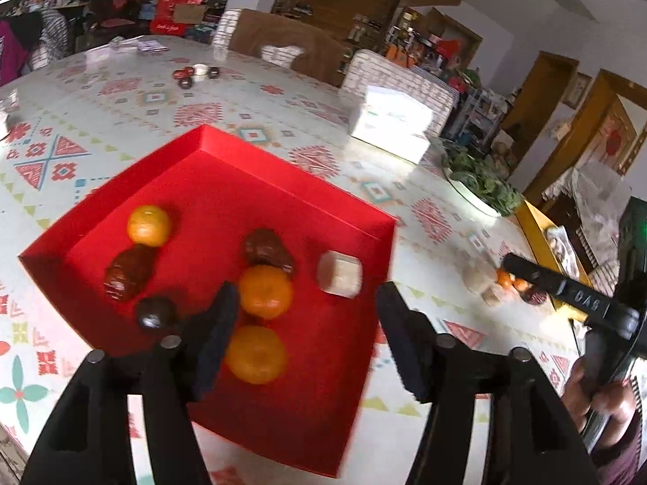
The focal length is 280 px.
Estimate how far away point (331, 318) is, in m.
0.20
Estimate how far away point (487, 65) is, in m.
3.42
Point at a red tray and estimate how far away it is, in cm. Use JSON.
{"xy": [221, 168], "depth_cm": 27.8}
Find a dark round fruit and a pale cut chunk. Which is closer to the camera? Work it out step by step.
Dark round fruit: pixel (156, 312), depth ~ 13.5 cm
Pale cut chunk: pixel (339, 274), depth ~ 19.8 cm
Depths: 13.5 < 19.8
Answer: dark round fruit
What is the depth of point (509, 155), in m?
2.77
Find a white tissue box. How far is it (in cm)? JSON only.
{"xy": [393, 124], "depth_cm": 43.8}
